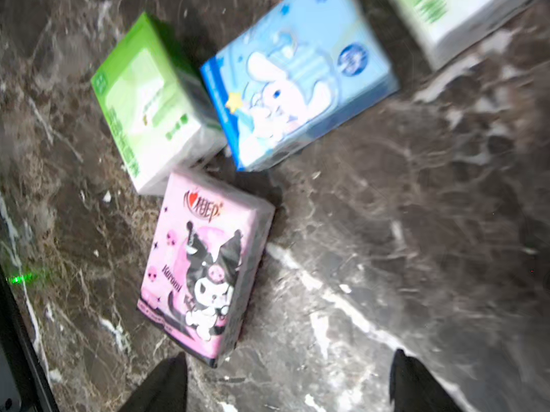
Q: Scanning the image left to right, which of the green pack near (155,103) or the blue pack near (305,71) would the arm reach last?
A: The blue pack.
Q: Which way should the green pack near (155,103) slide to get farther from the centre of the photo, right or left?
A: Left.
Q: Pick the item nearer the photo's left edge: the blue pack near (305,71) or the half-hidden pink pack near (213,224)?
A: The half-hidden pink pack.
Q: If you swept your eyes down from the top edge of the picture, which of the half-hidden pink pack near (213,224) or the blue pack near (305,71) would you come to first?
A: The blue pack.
